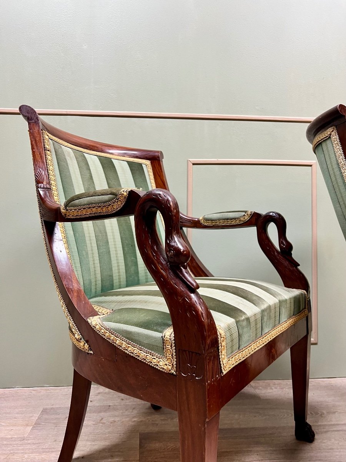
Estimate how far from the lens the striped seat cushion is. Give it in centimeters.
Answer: 101
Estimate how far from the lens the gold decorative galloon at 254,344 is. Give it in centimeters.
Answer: 103
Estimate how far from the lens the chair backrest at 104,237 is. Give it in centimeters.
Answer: 136
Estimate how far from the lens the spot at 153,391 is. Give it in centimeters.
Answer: 94
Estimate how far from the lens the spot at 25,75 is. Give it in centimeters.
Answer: 188
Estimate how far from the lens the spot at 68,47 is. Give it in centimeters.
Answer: 191
